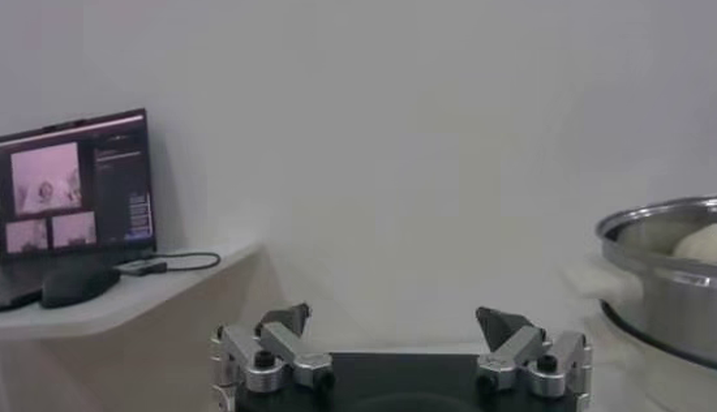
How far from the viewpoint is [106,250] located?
787 mm

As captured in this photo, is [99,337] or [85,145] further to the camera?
[99,337]

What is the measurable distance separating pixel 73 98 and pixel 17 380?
0.630m

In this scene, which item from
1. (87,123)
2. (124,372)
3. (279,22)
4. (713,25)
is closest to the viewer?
(713,25)

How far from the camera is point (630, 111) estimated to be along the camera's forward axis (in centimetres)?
59.5

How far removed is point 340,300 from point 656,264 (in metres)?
0.524

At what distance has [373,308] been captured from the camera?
28.59 inches

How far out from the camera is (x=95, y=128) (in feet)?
2.627

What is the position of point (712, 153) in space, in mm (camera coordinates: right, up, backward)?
(492, 73, -568)

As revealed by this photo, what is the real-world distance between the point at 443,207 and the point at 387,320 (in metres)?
0.212

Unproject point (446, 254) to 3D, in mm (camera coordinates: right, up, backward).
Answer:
(142, -79, -685)

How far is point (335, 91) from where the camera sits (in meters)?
0.711

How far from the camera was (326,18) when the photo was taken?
0.705 m

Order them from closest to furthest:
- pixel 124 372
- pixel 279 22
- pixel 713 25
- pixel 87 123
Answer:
pixel 713 25 → pixel 279 22 → pixel 87 123 → pixel 124 372

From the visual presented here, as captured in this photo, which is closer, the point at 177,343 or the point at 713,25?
the point at 713,25

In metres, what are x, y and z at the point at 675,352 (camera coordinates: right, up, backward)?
(0.225, -0.104, -0.291)

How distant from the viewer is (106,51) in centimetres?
82.2

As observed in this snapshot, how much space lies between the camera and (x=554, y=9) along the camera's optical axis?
2.007ft

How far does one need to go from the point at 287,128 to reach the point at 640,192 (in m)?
0.559

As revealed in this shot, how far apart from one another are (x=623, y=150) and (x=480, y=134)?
0.673 ft

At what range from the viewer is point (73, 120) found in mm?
858

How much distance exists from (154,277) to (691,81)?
78.3 centimetres

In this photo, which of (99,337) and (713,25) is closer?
(713,25)
